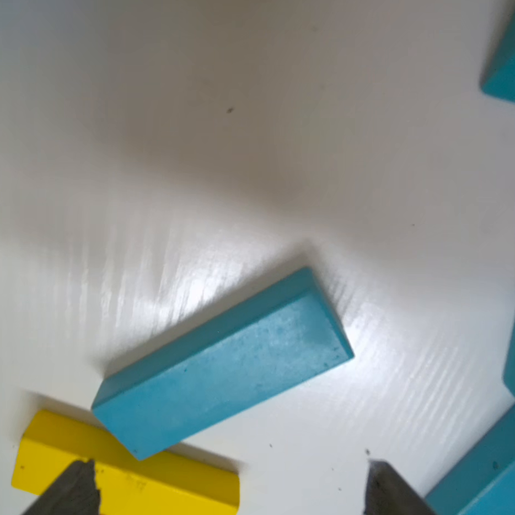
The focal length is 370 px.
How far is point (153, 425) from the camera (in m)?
0.131
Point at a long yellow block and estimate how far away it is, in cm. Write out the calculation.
Pixel: (167, 494)
Edges: (19, 445), (235, 514)
Size in the image = √((235 - 19)² + (514 - 445)²) = 227 px
True size ≈ 8.9 cm
Distance from the camera = focal length × true size / size in the image = 370 × 8.9 / 227 = 14.5 cm
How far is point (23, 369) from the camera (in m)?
0.142
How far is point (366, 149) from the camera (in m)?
0.105
